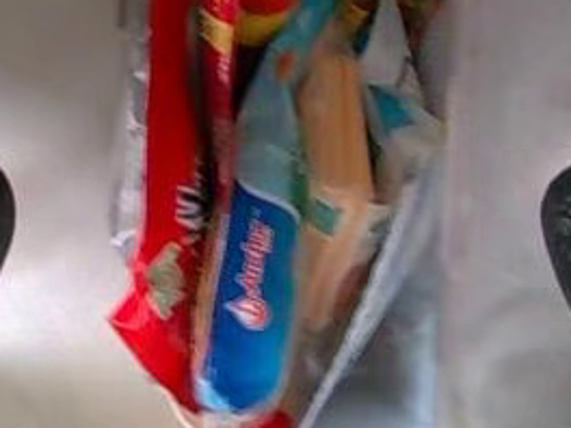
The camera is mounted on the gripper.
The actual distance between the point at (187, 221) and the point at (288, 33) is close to 3.4 inches.
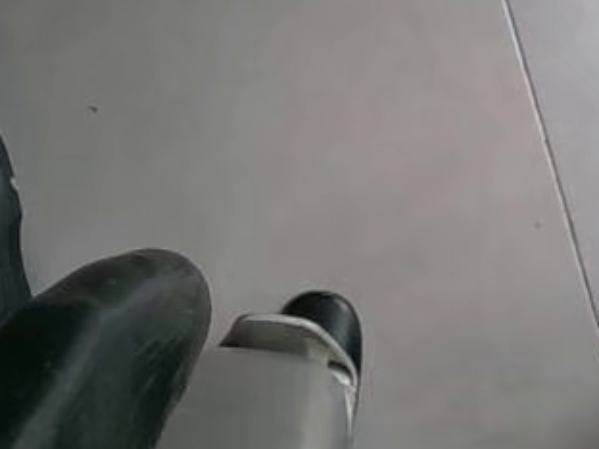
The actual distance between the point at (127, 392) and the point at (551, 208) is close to 22.6 inches.
